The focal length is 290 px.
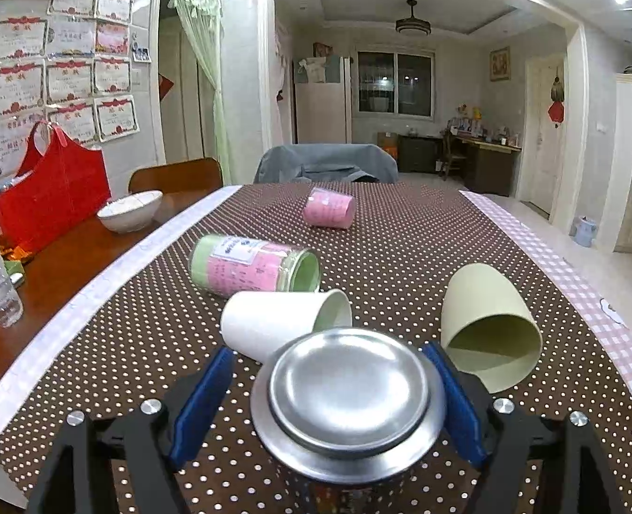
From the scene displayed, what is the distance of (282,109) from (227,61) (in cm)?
94.1

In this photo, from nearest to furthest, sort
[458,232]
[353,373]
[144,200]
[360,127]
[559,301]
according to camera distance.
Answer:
1. [353,373]
2. [559,301]
3. [458,232]
4. [144,200]
5. [360,127]

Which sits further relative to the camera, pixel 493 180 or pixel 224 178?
pixel 493 180

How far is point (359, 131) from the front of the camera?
15.478 ft

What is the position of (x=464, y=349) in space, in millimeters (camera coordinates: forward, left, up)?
(220, -130, -80)

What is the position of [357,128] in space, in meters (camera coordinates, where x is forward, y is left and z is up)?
(4.706, -0.712, 2.266)

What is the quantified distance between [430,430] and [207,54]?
95.27 inches

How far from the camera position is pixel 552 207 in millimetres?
2502

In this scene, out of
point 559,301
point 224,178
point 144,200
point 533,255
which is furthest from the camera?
point 224,178

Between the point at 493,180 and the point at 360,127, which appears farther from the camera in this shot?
the point at 360,127

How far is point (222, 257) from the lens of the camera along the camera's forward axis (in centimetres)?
27.8

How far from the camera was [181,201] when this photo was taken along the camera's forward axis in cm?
71.6

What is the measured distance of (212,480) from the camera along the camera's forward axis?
132mm

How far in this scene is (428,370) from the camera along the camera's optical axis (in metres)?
0.08

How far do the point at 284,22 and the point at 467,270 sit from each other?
11.959 feet

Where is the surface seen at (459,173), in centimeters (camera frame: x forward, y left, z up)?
(411.6, -228.2, 136.4)

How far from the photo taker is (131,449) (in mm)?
50

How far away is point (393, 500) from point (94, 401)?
24.9 cm

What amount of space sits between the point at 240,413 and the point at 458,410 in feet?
0.54

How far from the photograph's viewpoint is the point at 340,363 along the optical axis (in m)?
0.09

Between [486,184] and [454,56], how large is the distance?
2642 millimetres

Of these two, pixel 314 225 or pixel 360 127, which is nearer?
pixel 314 225

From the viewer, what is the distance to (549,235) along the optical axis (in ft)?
7.41
